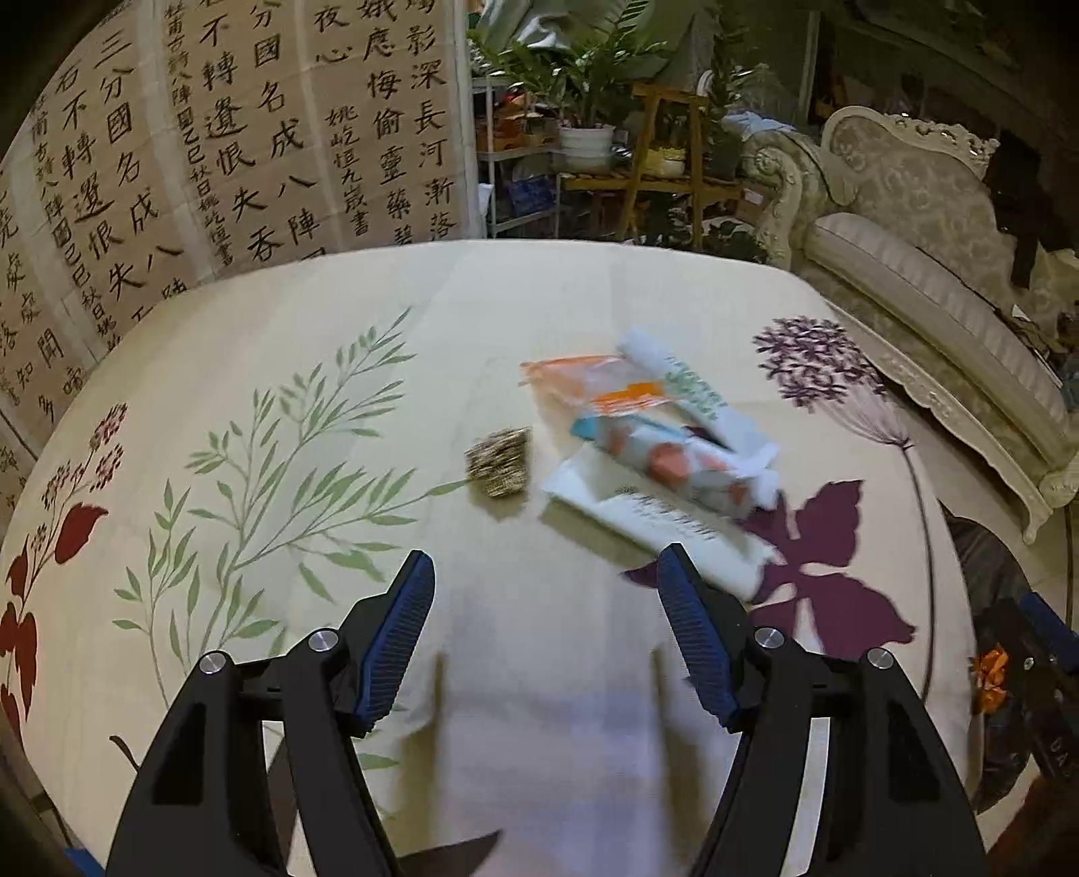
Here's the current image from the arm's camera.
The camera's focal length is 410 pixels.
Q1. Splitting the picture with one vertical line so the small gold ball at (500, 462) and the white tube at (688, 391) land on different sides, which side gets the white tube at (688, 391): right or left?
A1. right

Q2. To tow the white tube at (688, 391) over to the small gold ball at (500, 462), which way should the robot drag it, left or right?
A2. left

